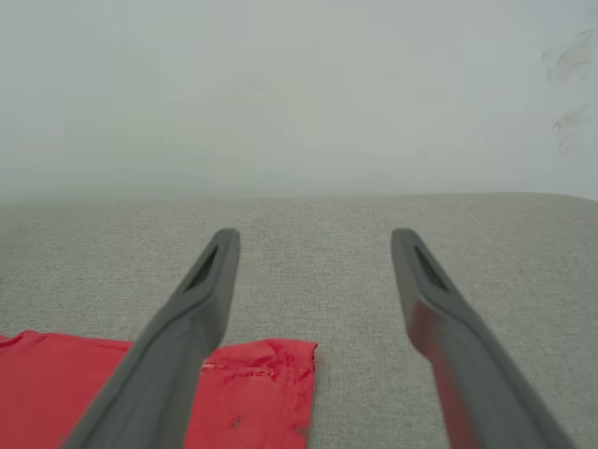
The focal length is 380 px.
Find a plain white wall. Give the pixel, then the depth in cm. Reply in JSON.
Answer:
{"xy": [203, 58], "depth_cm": 53.2}

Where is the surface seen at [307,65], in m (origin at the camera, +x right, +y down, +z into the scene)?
(0.013, -0.223, 0.525)

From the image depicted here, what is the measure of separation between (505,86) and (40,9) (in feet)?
2.145

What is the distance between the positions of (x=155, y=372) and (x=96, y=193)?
0.693 metres

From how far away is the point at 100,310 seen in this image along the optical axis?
0.305 m

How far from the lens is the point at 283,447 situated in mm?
208

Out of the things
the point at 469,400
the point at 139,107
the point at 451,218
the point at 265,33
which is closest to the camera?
the point at 469,400

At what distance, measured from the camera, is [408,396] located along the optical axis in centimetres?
23.0

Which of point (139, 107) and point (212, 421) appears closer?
point (212, 421)

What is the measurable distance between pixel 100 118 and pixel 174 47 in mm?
173

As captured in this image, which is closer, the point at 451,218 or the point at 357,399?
the point at 357,399

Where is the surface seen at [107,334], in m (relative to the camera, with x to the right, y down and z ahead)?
(-0.142, 0.081, 0.285)

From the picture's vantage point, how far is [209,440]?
214mm

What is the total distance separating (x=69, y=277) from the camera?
344 millimetres

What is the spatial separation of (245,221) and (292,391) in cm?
20.9

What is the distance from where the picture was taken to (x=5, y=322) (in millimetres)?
304

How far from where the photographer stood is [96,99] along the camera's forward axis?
0.579 m

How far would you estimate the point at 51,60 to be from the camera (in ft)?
1.808
